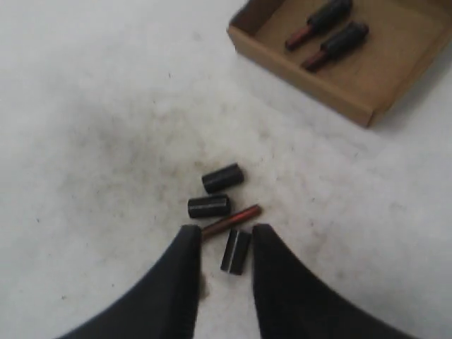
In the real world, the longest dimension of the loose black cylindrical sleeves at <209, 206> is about 37mm.
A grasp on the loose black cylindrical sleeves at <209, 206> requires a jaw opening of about 18mm.
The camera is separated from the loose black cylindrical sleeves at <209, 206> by 288mm.
